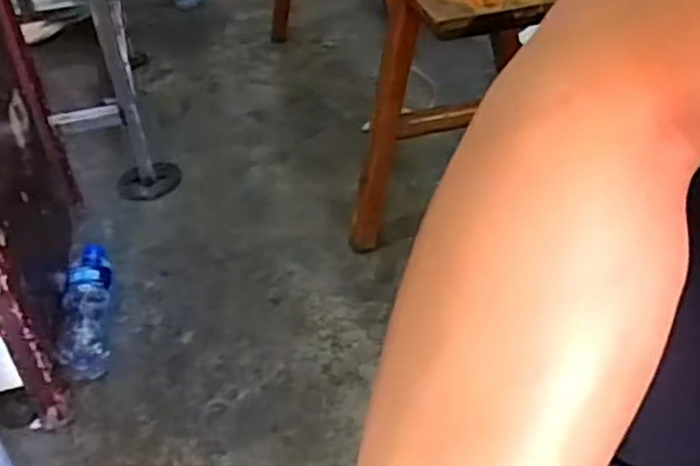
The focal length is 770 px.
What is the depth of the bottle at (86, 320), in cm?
100.9
